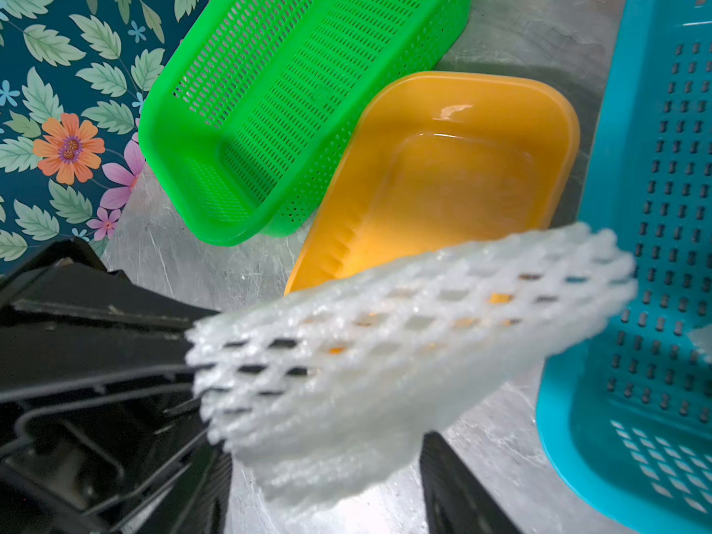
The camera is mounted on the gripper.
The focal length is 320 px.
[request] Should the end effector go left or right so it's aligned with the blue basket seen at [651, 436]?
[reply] right
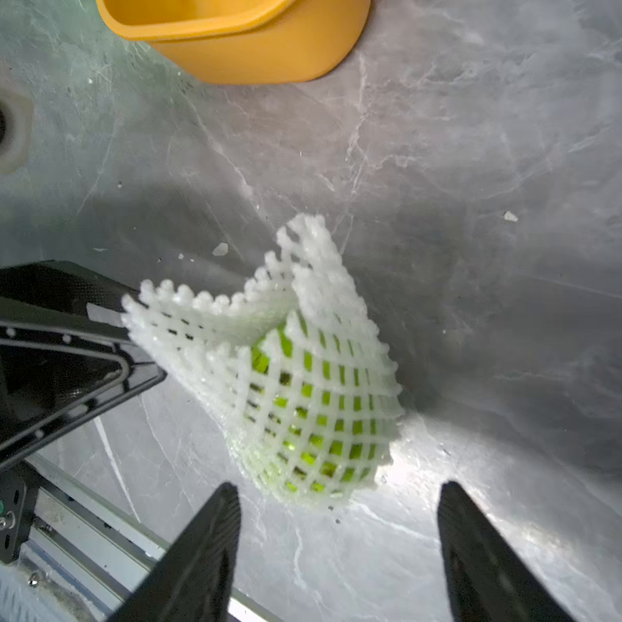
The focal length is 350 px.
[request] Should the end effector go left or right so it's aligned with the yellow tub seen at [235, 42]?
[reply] left
